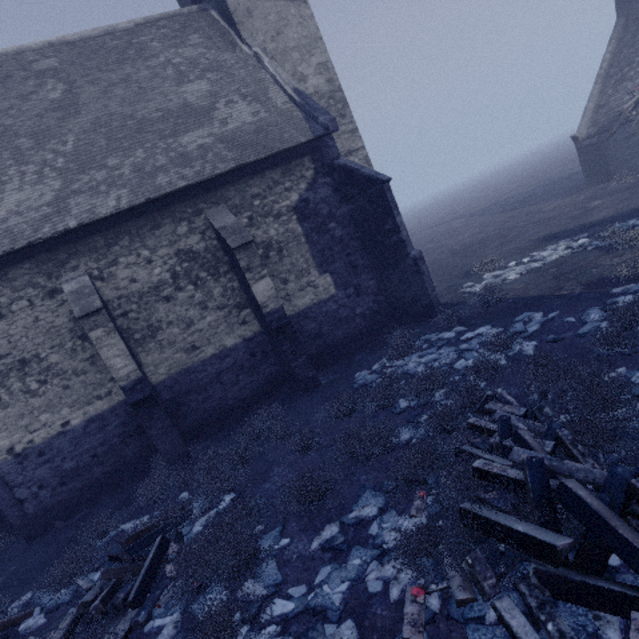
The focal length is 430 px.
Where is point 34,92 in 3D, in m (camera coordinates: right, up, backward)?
(-8.63, 6.81, -14.02)

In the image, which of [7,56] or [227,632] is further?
[7,56]

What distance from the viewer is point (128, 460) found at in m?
12.4

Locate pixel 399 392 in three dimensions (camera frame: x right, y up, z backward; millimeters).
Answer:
(1810, -1673, -9374)

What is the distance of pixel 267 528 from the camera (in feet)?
23.3

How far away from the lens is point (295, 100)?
580 inches

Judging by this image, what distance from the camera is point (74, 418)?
39.1 feet

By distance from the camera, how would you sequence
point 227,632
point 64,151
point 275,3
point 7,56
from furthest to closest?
point 275,3 > point 7,56 > point 64,151 > point 227,632

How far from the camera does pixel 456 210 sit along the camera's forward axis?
5827cm

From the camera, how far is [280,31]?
16414 millimetres

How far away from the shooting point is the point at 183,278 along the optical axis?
1294 centimetres

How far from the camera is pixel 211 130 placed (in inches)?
552

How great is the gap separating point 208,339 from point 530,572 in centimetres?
1092

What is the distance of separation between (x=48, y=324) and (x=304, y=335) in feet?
23.5

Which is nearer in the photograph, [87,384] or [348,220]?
[87,384]

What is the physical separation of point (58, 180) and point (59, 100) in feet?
10.4

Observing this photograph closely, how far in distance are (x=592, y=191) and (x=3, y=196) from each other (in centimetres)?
2755

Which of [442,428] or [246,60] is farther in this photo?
[246,60]

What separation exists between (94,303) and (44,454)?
14.4 ft

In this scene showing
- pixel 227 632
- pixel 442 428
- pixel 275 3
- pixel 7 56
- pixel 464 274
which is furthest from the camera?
pixel 464 274

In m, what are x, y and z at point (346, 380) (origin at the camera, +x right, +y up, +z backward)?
(0.82, -1.86, -12.52)

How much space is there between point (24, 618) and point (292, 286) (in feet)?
33.5

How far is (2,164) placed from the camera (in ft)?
41.6
